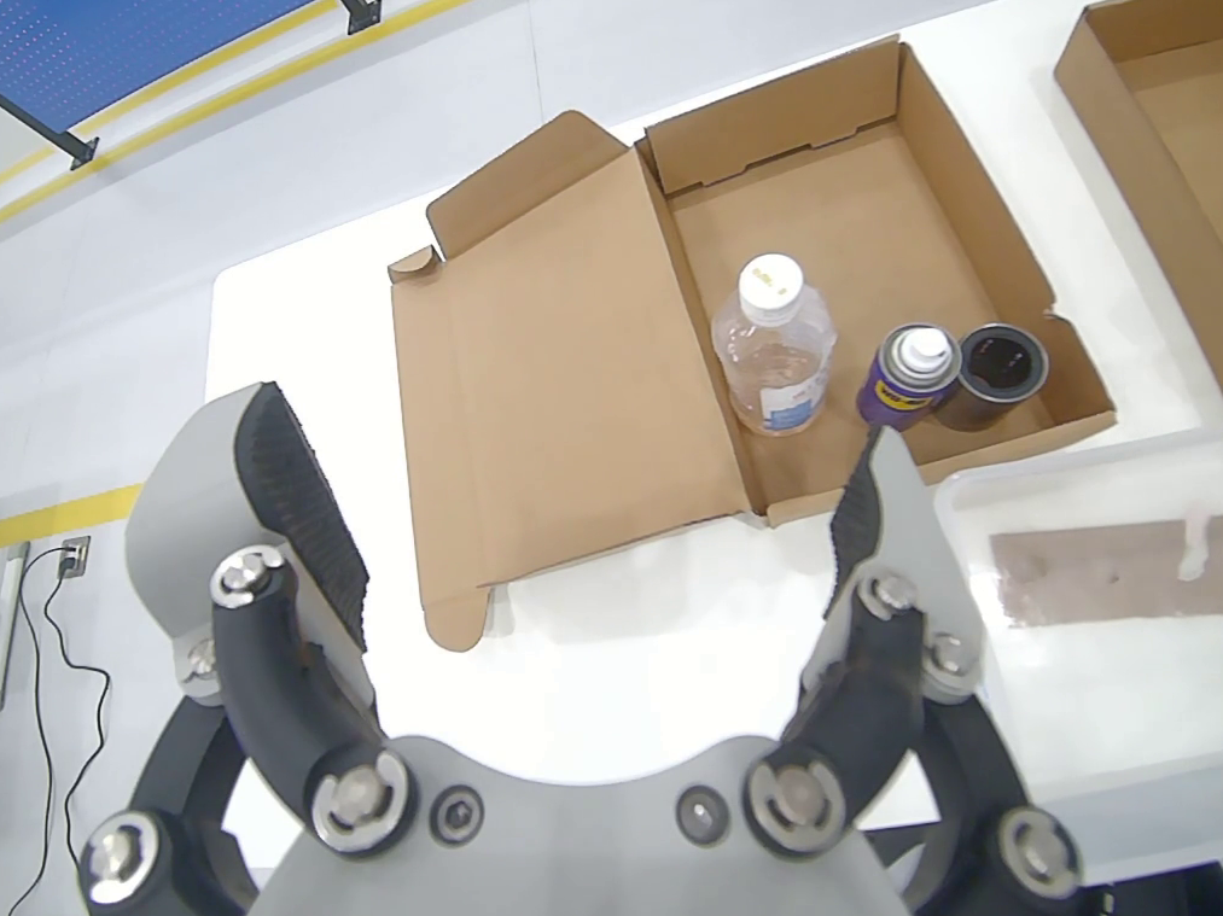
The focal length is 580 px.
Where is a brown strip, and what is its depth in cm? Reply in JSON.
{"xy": [1172, 564], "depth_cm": 34.1}
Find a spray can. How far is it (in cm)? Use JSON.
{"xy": [907, 374], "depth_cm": 32.5}
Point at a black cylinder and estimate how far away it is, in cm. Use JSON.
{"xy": [996, 374], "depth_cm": 34.9}
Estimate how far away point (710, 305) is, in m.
0.478
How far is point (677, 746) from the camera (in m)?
0.394
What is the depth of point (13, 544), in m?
1.741
